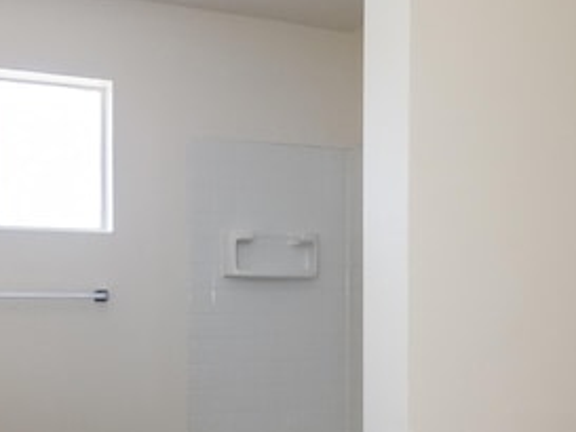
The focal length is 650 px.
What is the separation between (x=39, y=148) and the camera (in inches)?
104

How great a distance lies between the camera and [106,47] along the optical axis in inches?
107

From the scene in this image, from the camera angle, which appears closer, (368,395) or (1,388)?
(368,395)

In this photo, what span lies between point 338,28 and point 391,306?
2160 millimetres

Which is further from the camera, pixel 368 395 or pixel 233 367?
pixel 233 367

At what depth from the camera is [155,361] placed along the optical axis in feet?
8.81

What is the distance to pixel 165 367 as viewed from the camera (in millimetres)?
2709

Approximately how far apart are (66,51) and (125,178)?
0.56m

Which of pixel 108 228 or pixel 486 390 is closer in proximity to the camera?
pixel 486 390

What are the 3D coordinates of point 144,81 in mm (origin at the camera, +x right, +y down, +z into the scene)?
(-618, -568, 2787)

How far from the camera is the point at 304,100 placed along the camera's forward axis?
3.16 metres

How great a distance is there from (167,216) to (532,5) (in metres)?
1.67

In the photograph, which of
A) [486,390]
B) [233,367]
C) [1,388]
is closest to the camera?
[486,390]

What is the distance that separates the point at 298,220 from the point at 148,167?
0.75 m

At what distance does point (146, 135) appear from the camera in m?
2.76

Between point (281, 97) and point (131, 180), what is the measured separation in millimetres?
822

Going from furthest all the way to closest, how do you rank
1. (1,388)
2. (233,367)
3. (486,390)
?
(233,367), (1,388), (486,390)

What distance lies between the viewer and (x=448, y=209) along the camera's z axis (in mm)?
1385

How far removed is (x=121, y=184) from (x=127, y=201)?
74mm

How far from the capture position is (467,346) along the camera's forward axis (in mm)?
1383

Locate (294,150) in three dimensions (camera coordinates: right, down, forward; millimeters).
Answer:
(12, -293, 3108)

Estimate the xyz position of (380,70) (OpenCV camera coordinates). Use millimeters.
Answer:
(180, -294, 1437)

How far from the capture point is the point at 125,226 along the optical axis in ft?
8.77
